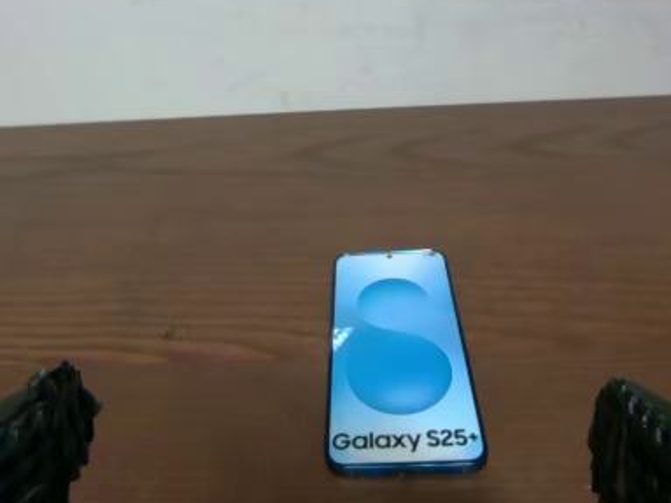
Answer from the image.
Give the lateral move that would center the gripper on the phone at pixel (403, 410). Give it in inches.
Right by 1.2 inches
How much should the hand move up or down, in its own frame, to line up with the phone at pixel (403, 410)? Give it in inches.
Down by 5.5 inches
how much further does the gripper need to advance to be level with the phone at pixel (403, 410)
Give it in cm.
13.7 centimeters
